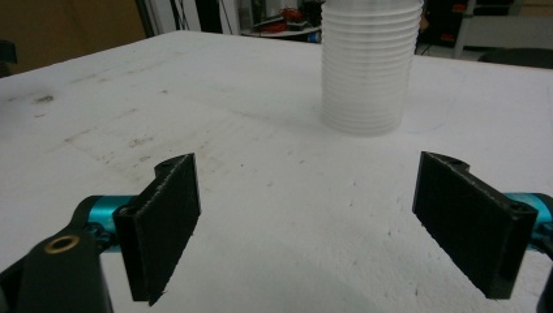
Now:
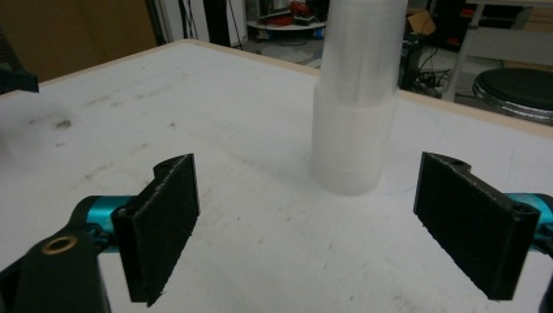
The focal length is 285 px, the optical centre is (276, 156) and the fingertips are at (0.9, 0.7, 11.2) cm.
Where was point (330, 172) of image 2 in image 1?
[345, 120]
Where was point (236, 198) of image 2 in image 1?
[238, 147]
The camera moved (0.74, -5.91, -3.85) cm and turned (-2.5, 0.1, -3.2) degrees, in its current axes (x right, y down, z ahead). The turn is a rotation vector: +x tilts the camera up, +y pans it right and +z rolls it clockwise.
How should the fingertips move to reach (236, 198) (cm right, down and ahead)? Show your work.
Match in image 1: (238, 147)
Lens distortion: small
Without the rotation = (238, 147) rotated by (2.5, -0.1, 3.2) degrees = (238, 132)
Parallax in y = 132 - 198 = -66 px
Pixels from centre = 132 - 156 = -24 px
Depth = (focal length × move down - pixels from centre × move ahead) / parallax = (285 × (-5.91) - (-24) × (-3.85)) / (-66) = (-1684.35 - 92.4) / (-66) = -1776.75 / (-66) = 26.9 cm
Right of the camera = (x - centre x) × depth / focal length = (236 - 276) × 26.9 / 285 = -3.8 cm
Down from the camera = (y - centre y) × depth / focal length = (198 - 156) × 26.9 / 285 = 4.0 cm
Offset = (right, down, depth) - fingertips = (-3.8, 4.0, 26.9) - (0.9, 0.7, 11.2) = (-4.7, 3.3, 15.7) cm
Between the fingers? no
